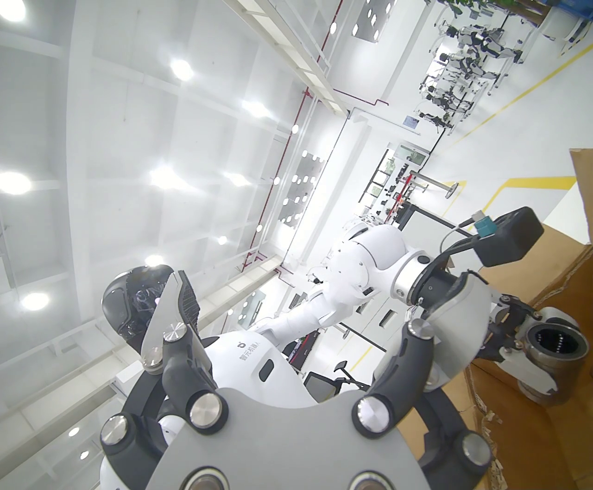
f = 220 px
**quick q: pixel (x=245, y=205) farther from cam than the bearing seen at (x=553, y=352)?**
yep

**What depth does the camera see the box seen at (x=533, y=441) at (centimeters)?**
About 23.6 cm.

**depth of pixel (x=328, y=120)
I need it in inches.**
The depth is 214.8 in.

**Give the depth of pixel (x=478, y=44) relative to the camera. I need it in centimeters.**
I'd say 362.1 cm.

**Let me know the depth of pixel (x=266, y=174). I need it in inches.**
I'd estimate 193.1 in.

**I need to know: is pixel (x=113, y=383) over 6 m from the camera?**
nope

